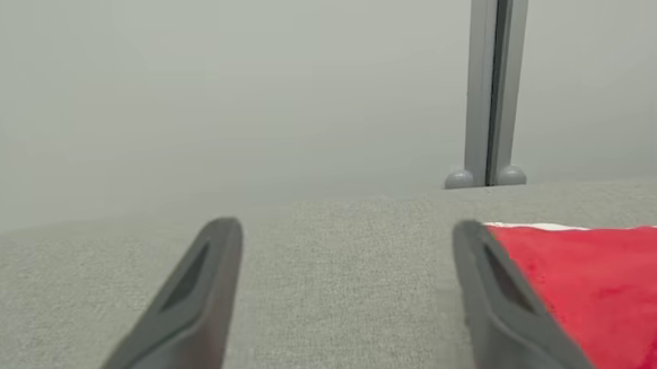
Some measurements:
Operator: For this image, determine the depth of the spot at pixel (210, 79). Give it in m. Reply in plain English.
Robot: About 0.719 m.
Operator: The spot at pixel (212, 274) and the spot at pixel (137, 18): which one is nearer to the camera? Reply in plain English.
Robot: The spot at pixel (212, 274) is in front.
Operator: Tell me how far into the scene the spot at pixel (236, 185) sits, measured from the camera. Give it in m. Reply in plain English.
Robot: Roughly 0.791 m from the viewpoint.
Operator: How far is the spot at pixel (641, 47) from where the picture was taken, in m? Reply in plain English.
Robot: The spot at pixel (641, 47) sits about 0.669 m away.
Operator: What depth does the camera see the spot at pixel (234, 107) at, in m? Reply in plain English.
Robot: That's 0.736 m.
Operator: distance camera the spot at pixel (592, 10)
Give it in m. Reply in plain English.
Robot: It's about 0.653 m away.
